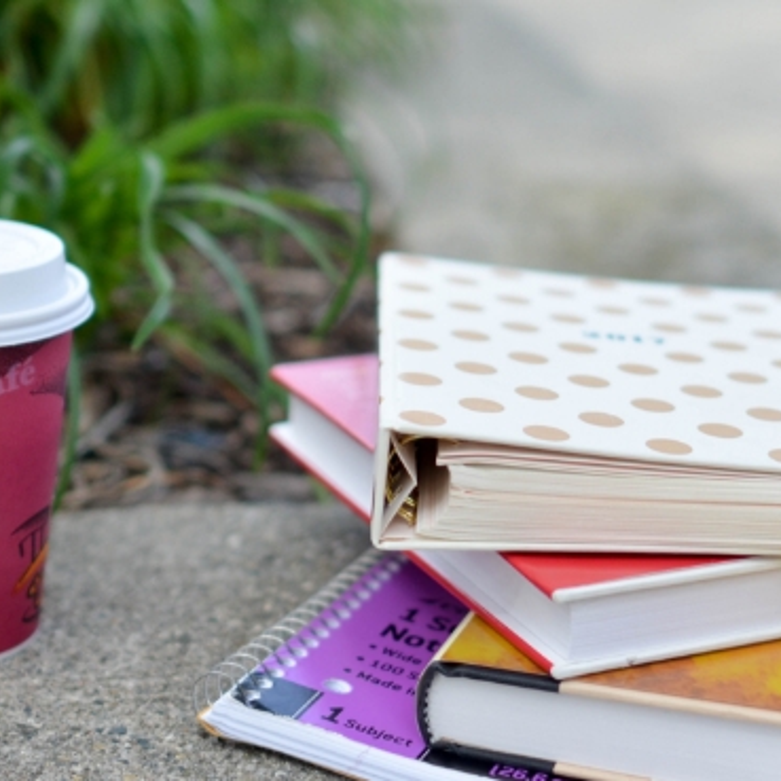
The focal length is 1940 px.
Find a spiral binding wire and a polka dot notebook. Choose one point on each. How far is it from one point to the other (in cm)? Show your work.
Spiral binding wire: pixel (278, 638), depth ≈ 57.6 cm
Polka dot notebook: pixel (631, 394), depth ≈ 56.9 cm
Offset in the image plane ≈ 12.6 cm
Depth offset = 57.6 - 56.9 = 0.7 cm
Distance = √(offset in the image plane² + depth offset²) = √(12.6² + 0.7²) = 12.6 cm
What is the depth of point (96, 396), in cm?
79.8
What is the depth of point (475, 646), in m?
0.536
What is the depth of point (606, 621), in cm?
52.2
